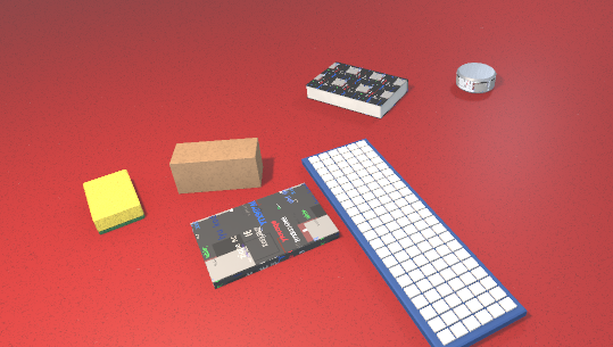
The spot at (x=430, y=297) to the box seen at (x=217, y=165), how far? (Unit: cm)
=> 40.2 cm
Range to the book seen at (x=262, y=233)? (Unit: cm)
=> 77.0 cm
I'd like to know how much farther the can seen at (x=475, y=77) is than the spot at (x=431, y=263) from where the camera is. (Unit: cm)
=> 34.4 cm
